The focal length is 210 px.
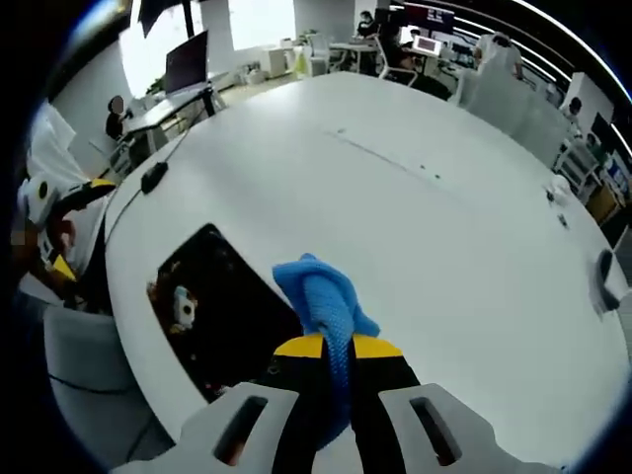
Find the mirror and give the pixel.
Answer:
(227, 311)

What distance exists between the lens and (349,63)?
113.86 inches

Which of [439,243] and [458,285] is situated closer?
[458,285]

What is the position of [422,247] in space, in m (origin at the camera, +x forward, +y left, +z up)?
(0.261, -0.125, -0.007)

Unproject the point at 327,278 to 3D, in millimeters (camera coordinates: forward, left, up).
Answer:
(121, 1, -21)

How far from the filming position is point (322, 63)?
8.707 ft

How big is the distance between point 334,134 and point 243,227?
0.935ft

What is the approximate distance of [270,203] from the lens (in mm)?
307

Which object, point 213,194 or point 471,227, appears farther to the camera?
point 213,194

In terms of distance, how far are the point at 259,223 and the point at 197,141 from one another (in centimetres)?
41.4

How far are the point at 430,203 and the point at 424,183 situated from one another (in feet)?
0.165

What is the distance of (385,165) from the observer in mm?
353

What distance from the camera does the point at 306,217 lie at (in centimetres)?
29.1

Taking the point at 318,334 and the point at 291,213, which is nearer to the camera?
the point at 318,334

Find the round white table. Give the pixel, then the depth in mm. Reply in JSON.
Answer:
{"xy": [434, 217], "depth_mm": 288}

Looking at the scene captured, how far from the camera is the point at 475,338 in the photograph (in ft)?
0.626

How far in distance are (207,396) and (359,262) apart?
9.81 inches

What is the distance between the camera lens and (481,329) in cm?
19.6

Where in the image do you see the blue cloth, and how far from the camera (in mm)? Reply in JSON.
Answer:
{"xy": [321, 291], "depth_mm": 115}

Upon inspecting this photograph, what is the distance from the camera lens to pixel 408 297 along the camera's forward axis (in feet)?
0.741
